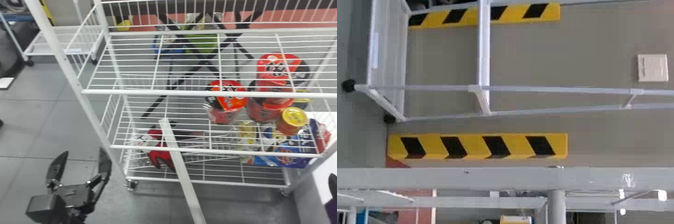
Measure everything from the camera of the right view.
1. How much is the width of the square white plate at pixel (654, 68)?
Around 0.4 ft.
